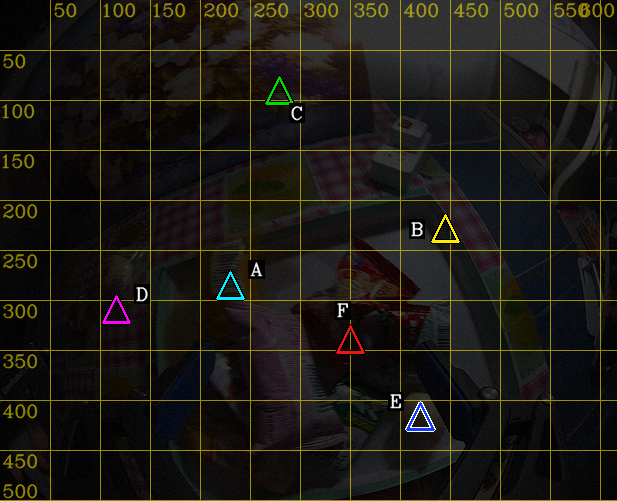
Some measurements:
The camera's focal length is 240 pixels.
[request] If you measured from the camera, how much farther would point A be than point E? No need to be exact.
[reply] 0.06 metres.
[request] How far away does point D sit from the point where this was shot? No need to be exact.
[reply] 0.25 metres.
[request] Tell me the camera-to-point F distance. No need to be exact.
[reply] 0.15 metres.
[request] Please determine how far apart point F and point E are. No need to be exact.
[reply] 0.07 metres.
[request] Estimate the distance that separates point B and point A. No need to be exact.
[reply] 0.20 metres.
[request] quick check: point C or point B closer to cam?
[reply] Point B.
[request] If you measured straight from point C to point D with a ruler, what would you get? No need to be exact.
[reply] 0.37 metres.
